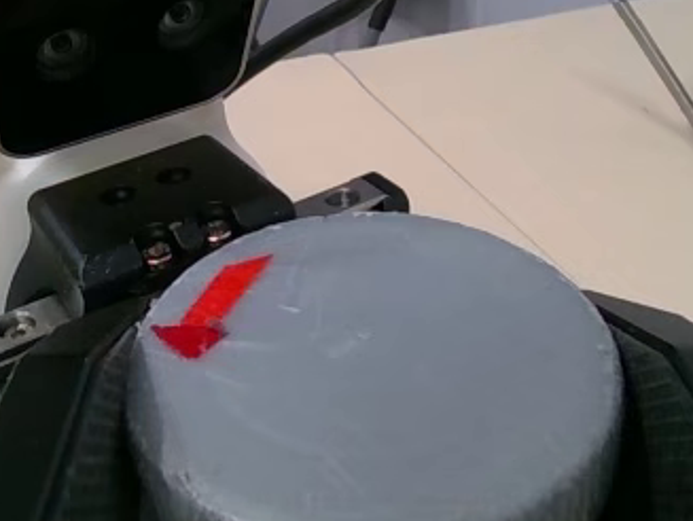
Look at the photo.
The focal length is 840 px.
distance camera to point (649, 380) (cm): 7.8
measured distance point (200, 475) to point (41, 162) (cm): 7.8
point (535, 462)-point (458, 176) closer to camera: point (535, 462)
